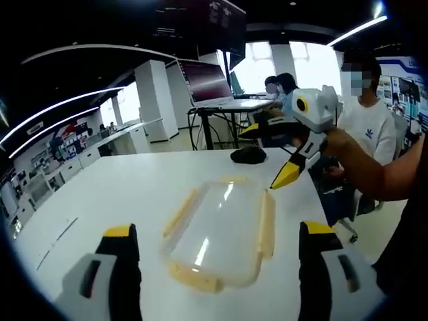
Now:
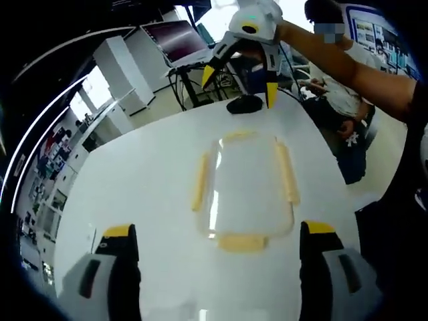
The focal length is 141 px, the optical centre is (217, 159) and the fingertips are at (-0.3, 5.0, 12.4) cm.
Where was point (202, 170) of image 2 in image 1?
[185, 203]
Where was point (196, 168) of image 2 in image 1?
[183, 200]
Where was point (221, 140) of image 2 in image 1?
[214, 181]
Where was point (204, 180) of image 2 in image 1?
[184, 211]
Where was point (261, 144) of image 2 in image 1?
[249, 193]
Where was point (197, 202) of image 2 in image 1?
[170, 228]
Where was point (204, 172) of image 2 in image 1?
[186, 204]
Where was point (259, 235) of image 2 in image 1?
[213, 275]
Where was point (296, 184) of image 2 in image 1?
[273, 238]
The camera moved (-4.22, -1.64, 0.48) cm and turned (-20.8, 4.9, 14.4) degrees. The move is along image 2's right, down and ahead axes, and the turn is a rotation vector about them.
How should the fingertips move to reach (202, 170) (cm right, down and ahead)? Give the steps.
In image 1: (185, 203)
Lens distortion: small
Without the rotation = (185, 203) rotated by (20.8, -4.9, -14.4) degrees = (179, 159)
Parallax in x = 179 - 202 = -23 px
Pixels from centre = 179 - 217 = -38 px
Depth = (focal length * move right - pixels from centre * move ahead) / parallax = (141 * (-4.22) - (-38) * 0.48) / (-23) = (-595.02 - (-18.24)) / (-23) = -576.78 / (-23) = 25.1 cm
Right of the camera = (x - centre x) * depth / focal length = (202 - 217) * 25.1 / 141 = -2.7 cm
Down from the camera = (y - centre y) * depth / focal length = (170 - 159) * 25.1 / 141 = 2.0 cm
From the fingertips = (right, down, depth) - fingertips = (-2.7, 2.0, 25.1) - (-0.3, 5.0, 12.4) = (-2.4, -3.0, 12.7) cm
Would closing now pinch that exact spot? no
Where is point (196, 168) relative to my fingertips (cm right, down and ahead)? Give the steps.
In image 1: (183, 200)
Lens distortion: too large to triangulate
Depth ~ 27.9 cm
Right of the camera = (x - centre x) * depth / focal length = (196 - 217) * 27.9 / 141 = -4.2 cm
Down from the camera = (y - centre y) * depth / focal length = (168 - 159) * 27.9 / 141 = 1.8 cm
From the fingertips = (right, down, depth) - fingertips = (-4.2, 1.8, 27.9) - (-0.3, 5.0, 12.4) = (-3.9, -3.2, 15.5) cm
Would closing now pinch that exact spot? no
